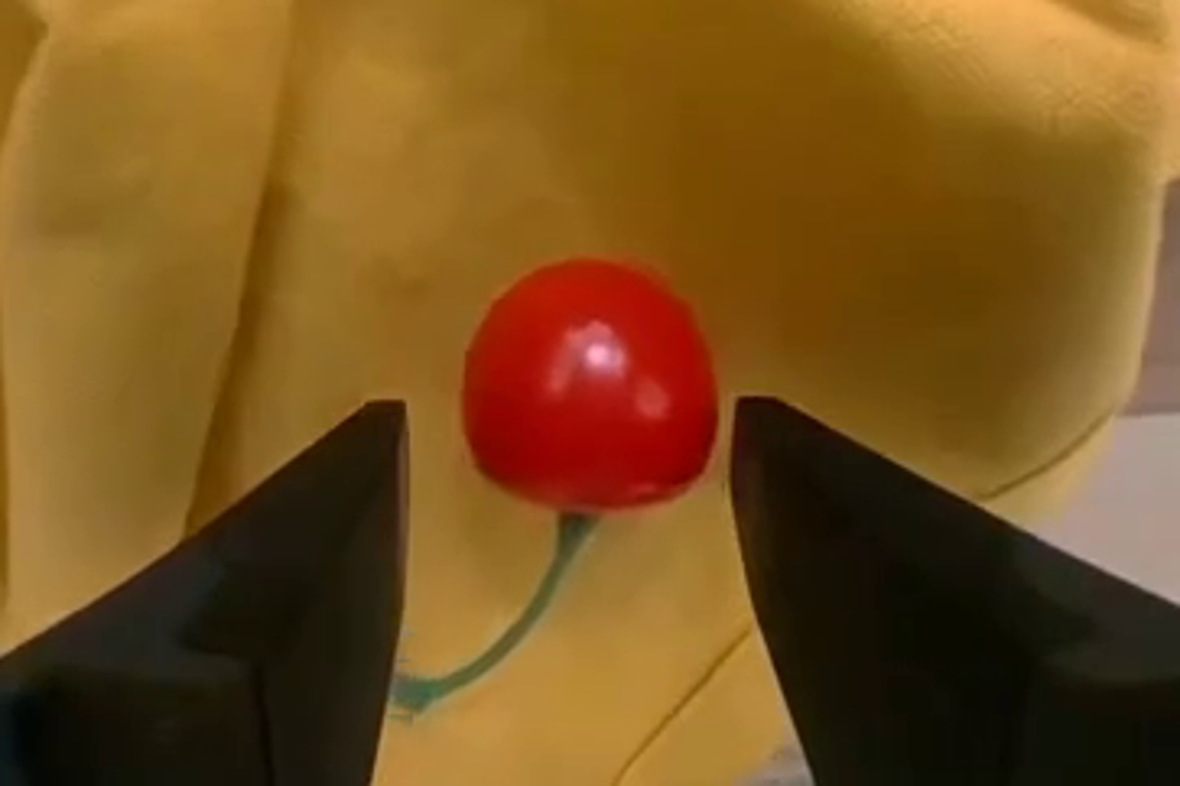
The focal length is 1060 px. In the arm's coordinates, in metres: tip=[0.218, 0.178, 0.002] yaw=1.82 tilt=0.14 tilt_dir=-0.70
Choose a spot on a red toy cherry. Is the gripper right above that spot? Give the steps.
Red toy cherry: at (586, 381)
Going straight down, the gripper lands at: (588, 441)
Offset right in the image ≈ -0.001 m
Offset up in the image ≈ 0.013 m
Image right, in the arm's axes = (cos(yaw), sin(yaw)) = (cos(1.82), sin(1.82)) = (-0.247, 0.969)
Image up, in the arm's axes = (-sin(yaw), cos(yaw)) = (-0.969, -0.247)
Move = offset right · image right + offset up · image up = -0.001 · (-0.247, 0.969) + 0.013 · (-0.969, -0.247) = (-0.012, -0.004) m
New position = tip + move = (0.218, 0.178) + (-0.012, -0.004) = (0.206, 0.174) m
Distance to move = √((-0.012)² + (-0.004)²) = 0.013 m
Lined up (within 0.02 m)? 0.013 < 0.02, so yes
